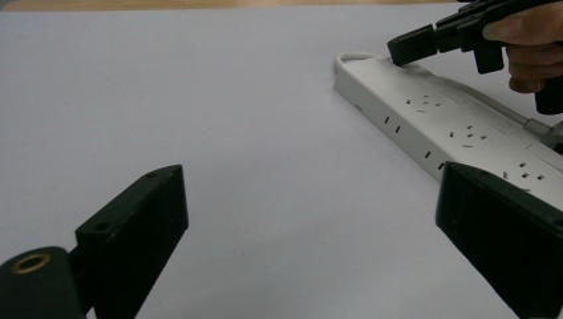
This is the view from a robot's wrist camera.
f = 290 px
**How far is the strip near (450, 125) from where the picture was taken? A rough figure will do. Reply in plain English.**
The z-distance from the camera to the strip near (450, 125) is 23 cm.

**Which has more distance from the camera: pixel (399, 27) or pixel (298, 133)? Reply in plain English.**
In terms of distance to the camera, between pixel (298, 133) and pixel (399, 27) the larger belongs to pixel (399, 27).

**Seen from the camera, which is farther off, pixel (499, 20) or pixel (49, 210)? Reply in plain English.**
In terms of distance to the camera, between pixel (499, 20) and pixel (49, 210) the larger belongs to pixel (499, 20).

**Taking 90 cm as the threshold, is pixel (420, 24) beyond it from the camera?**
nope

